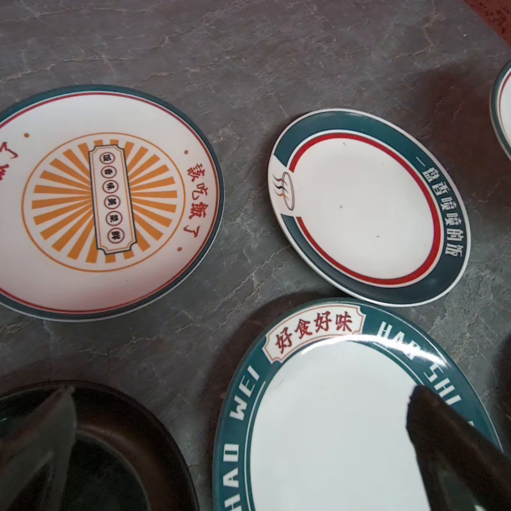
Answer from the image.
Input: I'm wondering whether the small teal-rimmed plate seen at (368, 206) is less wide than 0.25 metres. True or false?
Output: true
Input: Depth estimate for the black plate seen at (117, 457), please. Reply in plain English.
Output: The depth is 0.176 metres.
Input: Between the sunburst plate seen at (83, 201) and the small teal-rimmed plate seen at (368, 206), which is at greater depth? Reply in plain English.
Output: Farther: the small teal-rimmed plate
